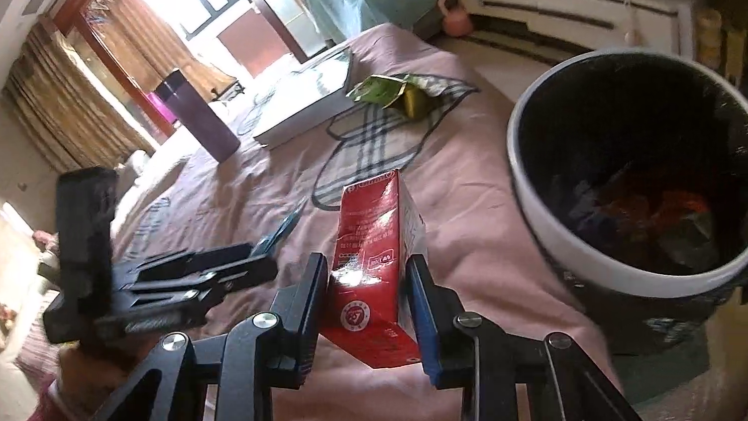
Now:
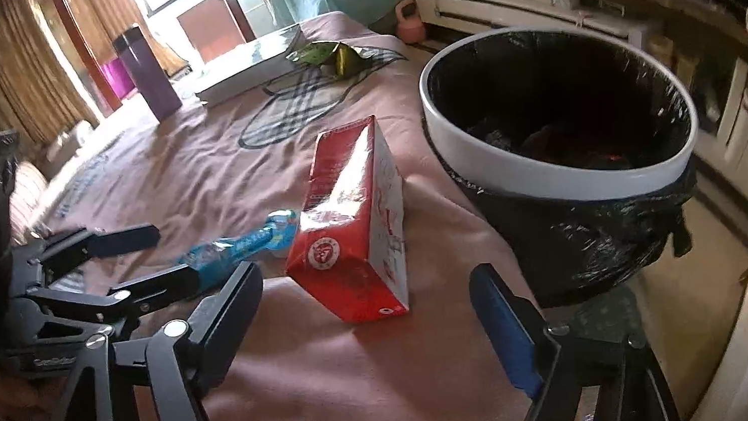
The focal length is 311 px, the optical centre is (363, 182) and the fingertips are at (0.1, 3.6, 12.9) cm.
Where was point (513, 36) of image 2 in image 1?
[591, 62]
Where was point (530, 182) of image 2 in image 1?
[629, 285]
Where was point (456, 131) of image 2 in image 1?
[556, 226]
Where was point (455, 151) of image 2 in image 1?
[559, 246]
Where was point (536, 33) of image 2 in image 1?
[614, 56]
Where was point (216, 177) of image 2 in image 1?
[295, 245]
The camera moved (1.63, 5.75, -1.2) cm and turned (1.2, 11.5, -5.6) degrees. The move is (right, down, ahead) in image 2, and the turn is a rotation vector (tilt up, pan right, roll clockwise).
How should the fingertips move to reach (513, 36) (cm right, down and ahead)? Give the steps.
Same point in image 1: (591, 62)
Lens distortion: too large to triangulate
Estimated depth ≈ 23.8 cm
Right of the camera ≈ 13.7 cm
Down from the camera ≈ -13.4 cm
From the fingertips = (right, down, depth) - fingertips = (13.7, -13.4, 23.8) - (0.1, 3.6, 12.9) = (13.6, -17.0, 10.9) cm
Would closing now pinch that exact spot? no
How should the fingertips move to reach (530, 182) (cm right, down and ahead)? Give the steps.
Same point in image 1: (629, 285)
Lens distortion: too large to triangulate
Estimated depth ≈ 12.4 cm
Right of the camera ≈ 7.4 cm
Down from the camera ≈ 0.0 cm
From the fingertips = (right, down, depth) - fingertips = (7.4, 0.0, 12.4) - (0.1, 3.6, 12.9) = (7.3, -3.6, -0.5) cm
Would closing now pinch that exact spot? no
